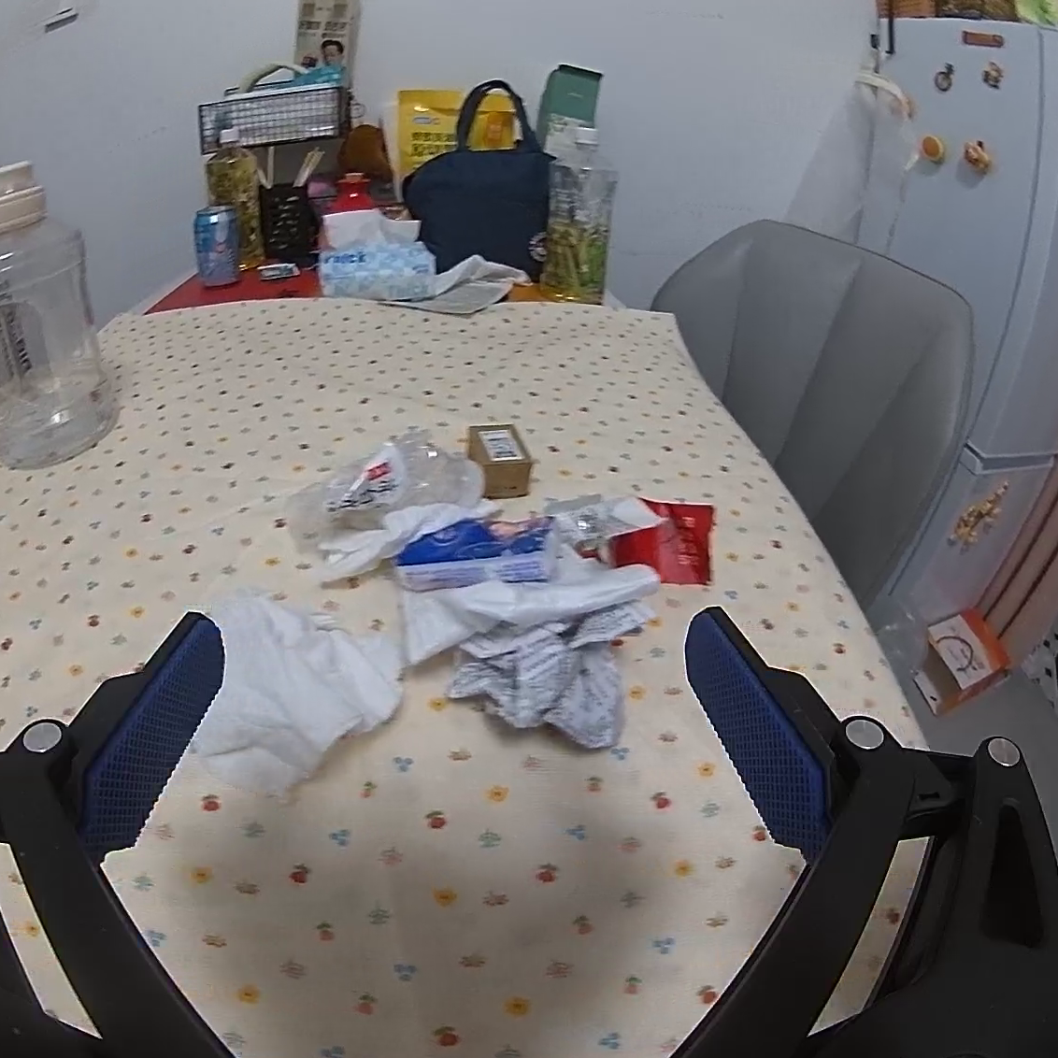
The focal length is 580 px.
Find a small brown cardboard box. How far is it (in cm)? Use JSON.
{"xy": [499, 460], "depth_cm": 34.1}
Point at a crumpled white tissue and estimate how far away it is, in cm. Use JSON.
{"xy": [303, 689], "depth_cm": 18.3}
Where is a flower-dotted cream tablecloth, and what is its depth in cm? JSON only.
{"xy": [228, 380], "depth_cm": 48.5}
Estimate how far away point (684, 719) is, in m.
0.220
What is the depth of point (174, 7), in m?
0.754
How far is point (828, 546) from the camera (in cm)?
57.7
